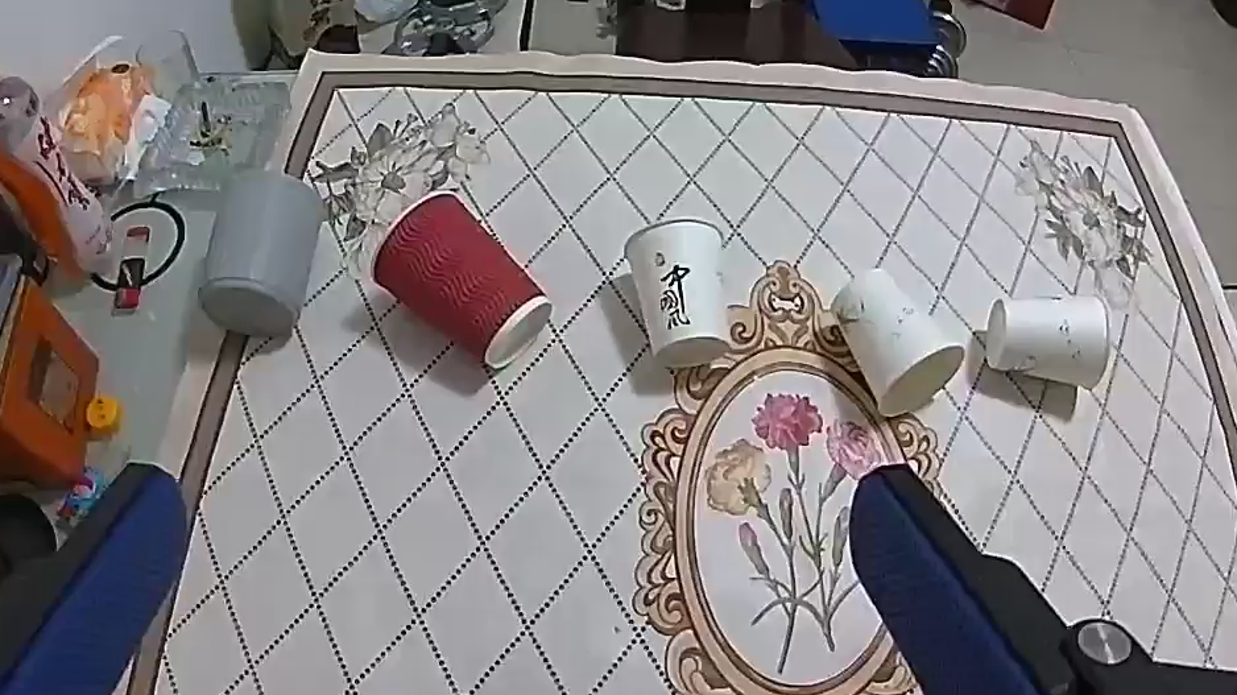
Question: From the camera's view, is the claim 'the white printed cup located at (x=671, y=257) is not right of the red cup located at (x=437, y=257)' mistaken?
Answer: Yes.

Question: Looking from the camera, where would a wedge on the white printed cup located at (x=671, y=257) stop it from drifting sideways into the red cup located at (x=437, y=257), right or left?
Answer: Left.

